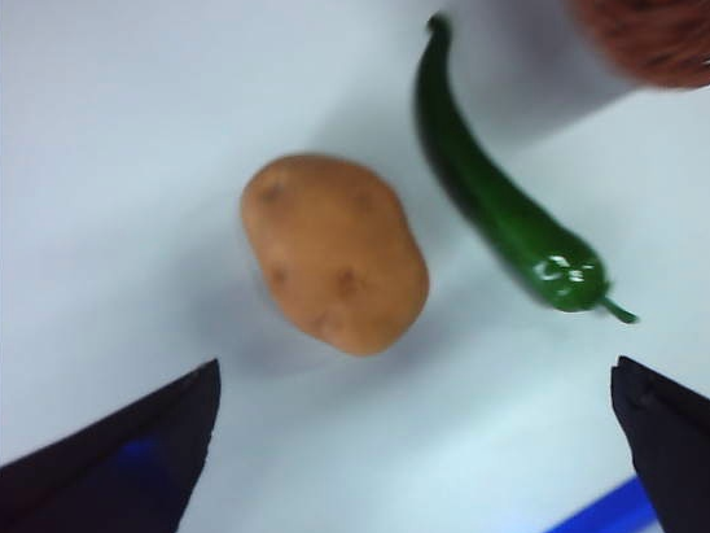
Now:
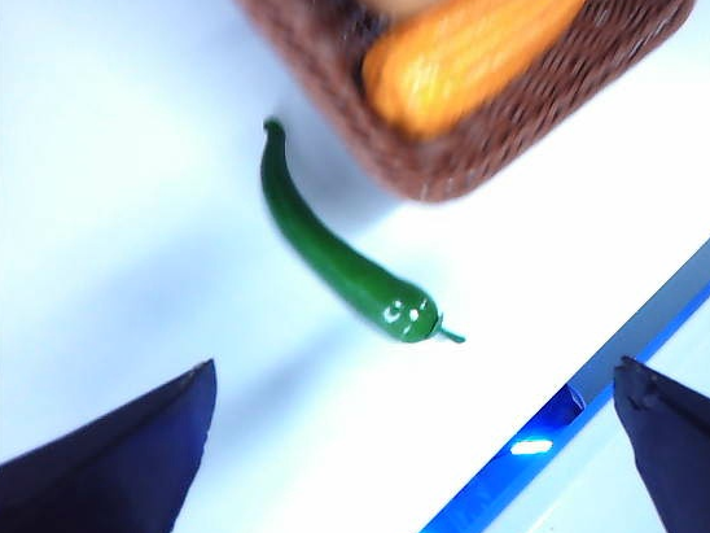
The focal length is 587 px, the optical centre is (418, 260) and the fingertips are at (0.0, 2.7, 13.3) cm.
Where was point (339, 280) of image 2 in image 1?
[488, 218]
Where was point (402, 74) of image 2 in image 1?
out of view
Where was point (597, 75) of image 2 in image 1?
out of view
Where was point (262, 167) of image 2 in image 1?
[421, 69]
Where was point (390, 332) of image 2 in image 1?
[541, 293]
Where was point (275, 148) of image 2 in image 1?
[438, 48]
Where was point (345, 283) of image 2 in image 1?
[495, 222]
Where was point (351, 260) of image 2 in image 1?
[508, 196]
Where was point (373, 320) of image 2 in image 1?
[523, 275]
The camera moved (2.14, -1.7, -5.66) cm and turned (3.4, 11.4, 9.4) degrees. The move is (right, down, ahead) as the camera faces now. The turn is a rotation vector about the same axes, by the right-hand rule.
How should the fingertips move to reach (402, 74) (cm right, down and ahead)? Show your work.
In image 1: out of view, so can't triangulate
Depth ~ 25.0 cm
Right of the camera = (x - centre x) * depth / focal length = (402 - 418) * 25.0 / 587 = -0.7 cm
Down from the camera = (y - centre y) * depth / focal length = (74 - 260) * 25.0 / 587 = -7.9 cm
Offset = (right, down, depth) - fingertips = (-0.7, -7.9, 25.0) - (0.0, 2.7, 13.3) = (-0.7, -10.6, 11.7) cm
If I closed now, would that point be between the fingertips? no
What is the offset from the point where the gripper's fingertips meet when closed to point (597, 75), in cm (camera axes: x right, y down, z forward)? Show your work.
In image 1: out of view, so can't triangulate
Depth ~ 28.1 cm
Right of the camera = (x - centre x) * depth / focal length = (597 - 418) * 28.1 / 587 = 8.6 cm
Down from the camera = (y - centre y) * depth / focal length = (75 - 260) * 28.1 / 587 = -8.9 cm
Offset = (right, down, depth) - fingertips = (8.6, -8.9, 28.1) - (0.0, 2.7, 13.3) = (8.6, -11.6, 14.8) cm
If I closed now, would that point be between the fingertips? no
